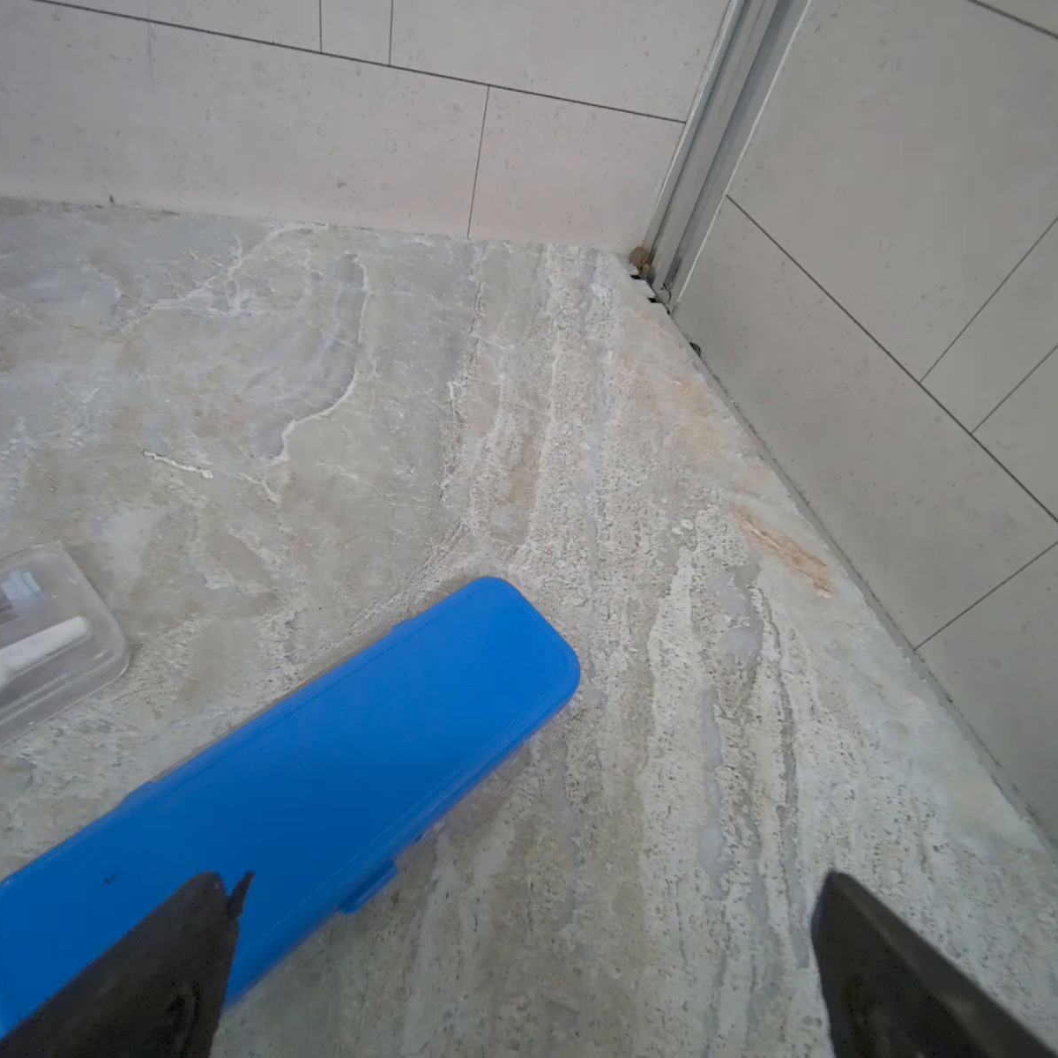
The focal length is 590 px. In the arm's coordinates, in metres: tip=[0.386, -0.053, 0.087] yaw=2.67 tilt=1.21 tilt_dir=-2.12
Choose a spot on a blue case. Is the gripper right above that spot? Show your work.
Blue case: at (286, 798)
Where the gripper would land: (461, 978)
Gap right in the picture ≈ -0.049 m
Gap up in the picture ≈ 0.031 m
Picture right, in the arm's axes = (cos(yaw), sin(yaw)) = (cos(2.67), sin(2.67)) = (-0.891, 0.454)
Picture up, in the arm's axes = (-sin(yaw), cos(yaw)) = (-0.454, -0.891)
Move = gap right * picture right + gap up * picture up = -0.049 * (-0.891, 0.454) + 0.031 * (-0.454, -0.891) = (0.030, -0.050) m
Target = tip + move = (0.386, -0.053) + (0.030, -0.050) = (0.416, -0.103) m
Distance to move = sqrt(0.030^2 + (-0.050)^2) = 0.058 m
Lined up (within 0.02 m)? 0.058 >= 0.02, so no
